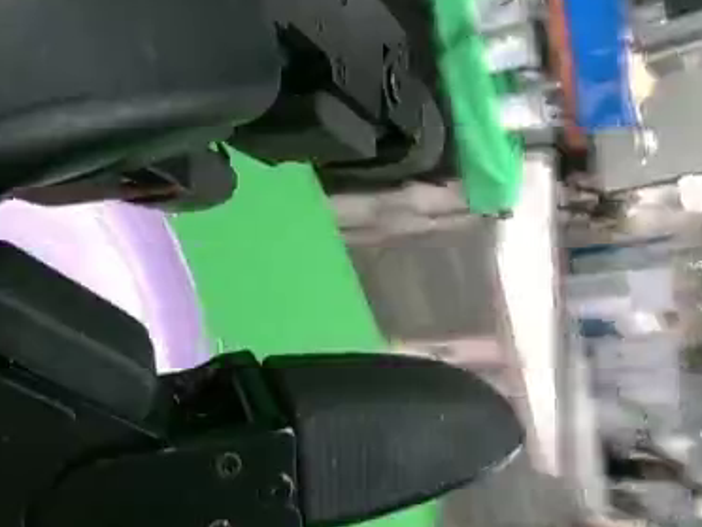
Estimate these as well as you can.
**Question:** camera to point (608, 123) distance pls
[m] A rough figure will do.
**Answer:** 1.10

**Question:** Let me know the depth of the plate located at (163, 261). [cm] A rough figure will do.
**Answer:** 34

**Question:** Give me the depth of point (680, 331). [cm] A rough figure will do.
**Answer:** 445

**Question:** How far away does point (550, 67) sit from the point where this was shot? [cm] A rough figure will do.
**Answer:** 106

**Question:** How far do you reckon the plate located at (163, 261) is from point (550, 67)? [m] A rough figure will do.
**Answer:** 0.86

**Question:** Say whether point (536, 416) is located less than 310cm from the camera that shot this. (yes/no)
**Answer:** Yes.

